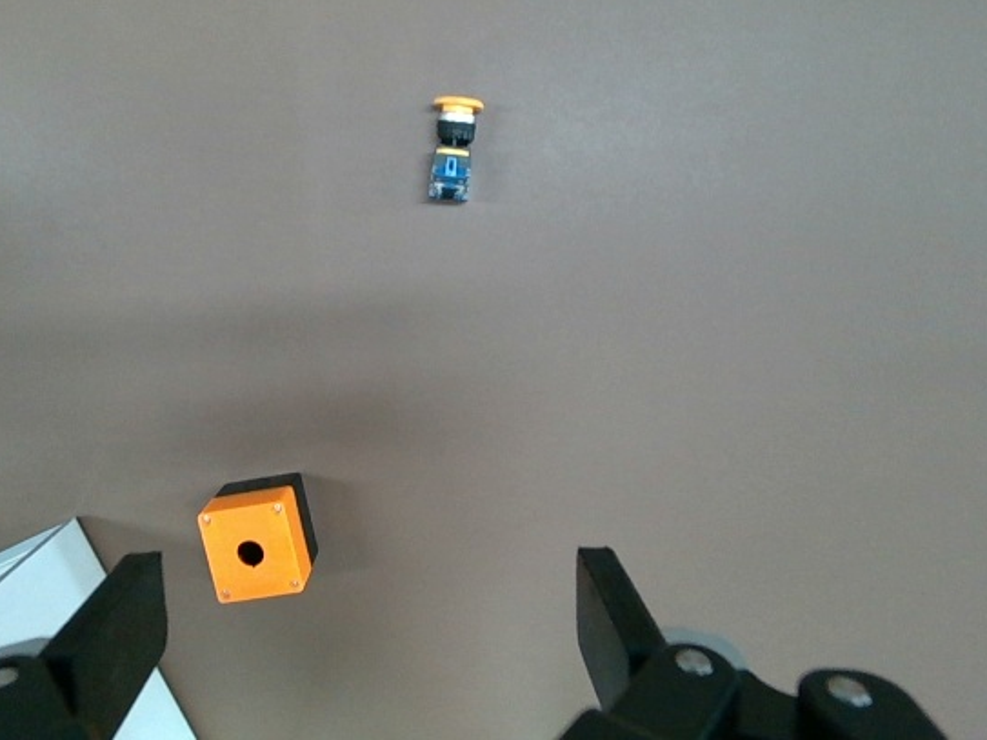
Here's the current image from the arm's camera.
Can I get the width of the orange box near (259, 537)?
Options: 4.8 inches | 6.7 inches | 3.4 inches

3.4 inches

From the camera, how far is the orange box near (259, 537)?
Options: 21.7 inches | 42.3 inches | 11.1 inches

21.7 inches

